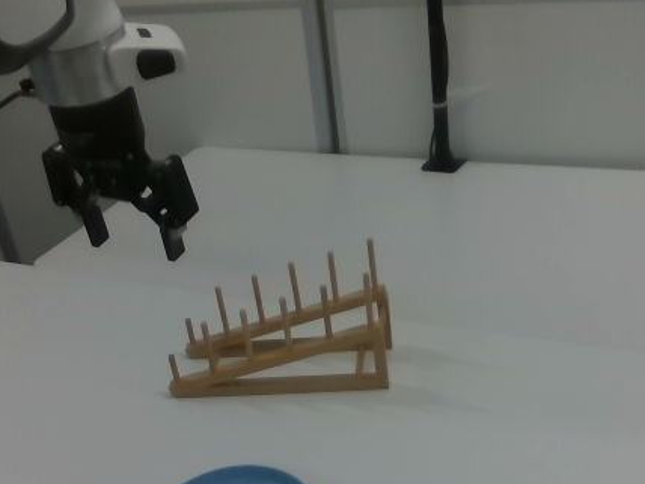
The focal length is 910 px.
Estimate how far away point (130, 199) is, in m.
0.836
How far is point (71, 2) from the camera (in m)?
0.701
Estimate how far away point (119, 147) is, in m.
0.798
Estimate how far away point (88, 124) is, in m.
0.777
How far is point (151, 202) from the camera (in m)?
0.838
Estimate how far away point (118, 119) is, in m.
0.785
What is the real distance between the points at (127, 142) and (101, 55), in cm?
8.2
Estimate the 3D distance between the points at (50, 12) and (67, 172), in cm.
21.5
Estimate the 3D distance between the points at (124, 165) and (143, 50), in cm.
10.6
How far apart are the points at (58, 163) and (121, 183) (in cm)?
7.9
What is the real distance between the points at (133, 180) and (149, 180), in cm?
1.9
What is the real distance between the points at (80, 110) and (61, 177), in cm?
9.8
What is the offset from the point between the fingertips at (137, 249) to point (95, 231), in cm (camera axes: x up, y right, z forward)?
1.8, -4.3, 0.4
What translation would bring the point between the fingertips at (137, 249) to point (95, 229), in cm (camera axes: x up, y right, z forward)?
2.0, -4.3, 0.4
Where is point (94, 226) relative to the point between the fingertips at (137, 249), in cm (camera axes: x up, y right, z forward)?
2.2, -4.3, 0.1
